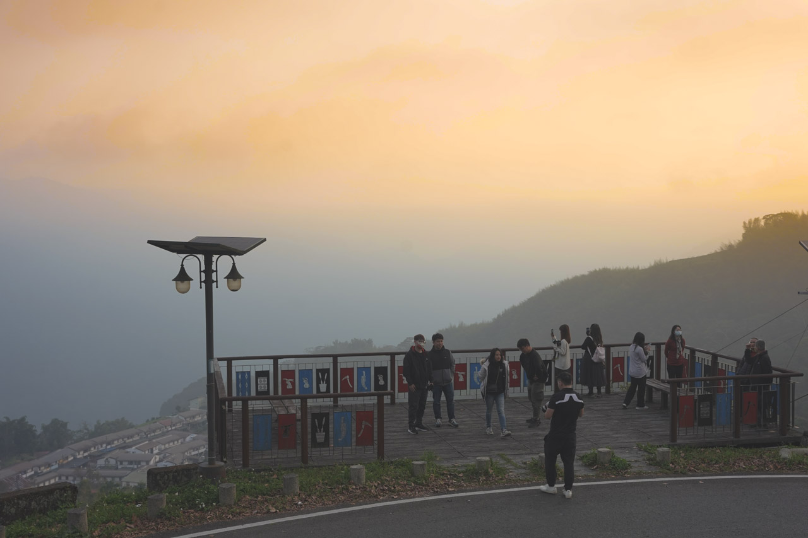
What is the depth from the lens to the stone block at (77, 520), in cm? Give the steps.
Opposite edges: (79, 507), (79, 532)
Real size across the line of sight ≈ 35.2 cm
Size in the image = 532 - 507 = 25 px
Focal length ≈ 680 px
Depth = focal length * real size / size in the image = 680 * 35.2 / 25 = 957.4 cm
